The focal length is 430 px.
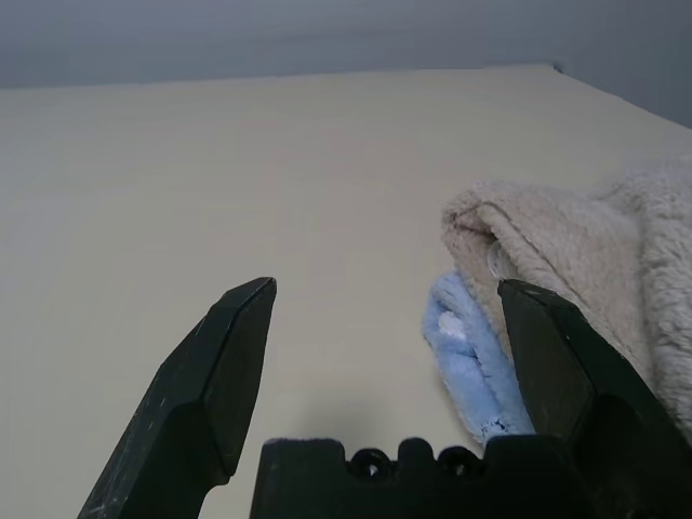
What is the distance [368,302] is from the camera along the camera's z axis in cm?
26.5

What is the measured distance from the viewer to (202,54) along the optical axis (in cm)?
70.8

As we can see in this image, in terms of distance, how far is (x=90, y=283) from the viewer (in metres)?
0.288

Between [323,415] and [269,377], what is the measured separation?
0.037m

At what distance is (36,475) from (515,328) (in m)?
0.192

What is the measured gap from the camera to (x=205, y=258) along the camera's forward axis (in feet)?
1.020

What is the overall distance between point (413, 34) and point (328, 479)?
2.500 feet

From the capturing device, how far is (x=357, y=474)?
0.209ft

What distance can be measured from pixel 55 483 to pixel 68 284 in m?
0.158

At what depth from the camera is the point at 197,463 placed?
80 millimetres

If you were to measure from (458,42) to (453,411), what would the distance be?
2.246ft

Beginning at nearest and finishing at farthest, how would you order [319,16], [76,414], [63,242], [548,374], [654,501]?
[654,501] → [548,374] → [76,414] → [63,242] → [319,16]

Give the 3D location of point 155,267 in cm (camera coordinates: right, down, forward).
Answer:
(-13.4, 0.6, 30.3)

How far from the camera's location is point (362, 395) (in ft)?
0.666

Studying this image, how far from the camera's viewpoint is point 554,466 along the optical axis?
0.202ft

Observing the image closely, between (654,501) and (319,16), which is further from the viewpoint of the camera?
(319,16)

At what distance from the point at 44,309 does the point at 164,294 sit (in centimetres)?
7.3

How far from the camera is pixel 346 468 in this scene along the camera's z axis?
0.063 m

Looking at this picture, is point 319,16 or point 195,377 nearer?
point 195,377

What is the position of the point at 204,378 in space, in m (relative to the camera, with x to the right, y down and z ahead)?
(-0.026, 0.022, 0.079)

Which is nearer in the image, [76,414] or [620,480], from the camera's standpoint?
[620,480]

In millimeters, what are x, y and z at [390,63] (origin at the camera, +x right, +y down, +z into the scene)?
(83, -334, 719)

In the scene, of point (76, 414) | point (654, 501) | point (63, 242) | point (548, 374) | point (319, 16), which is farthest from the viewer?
point (319, 16)
